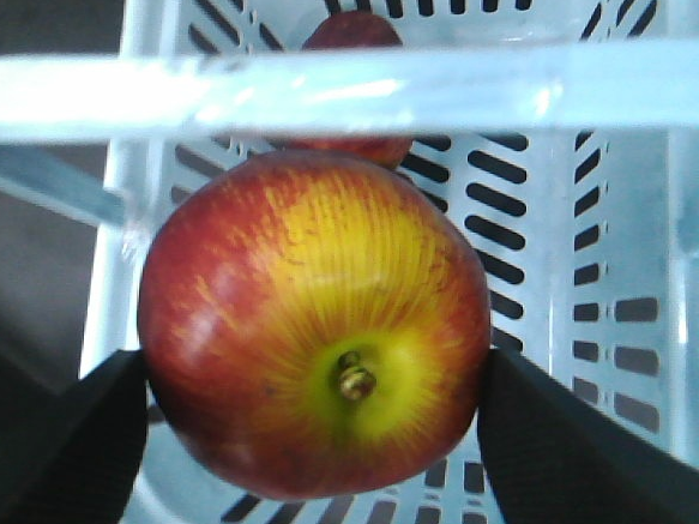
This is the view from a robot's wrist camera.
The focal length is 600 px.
Your fingertips get to the basket handle at x=291, y=91 if you move the hand 0.4 cm to the left, 5.9 cm up and 0.9 cm forward.
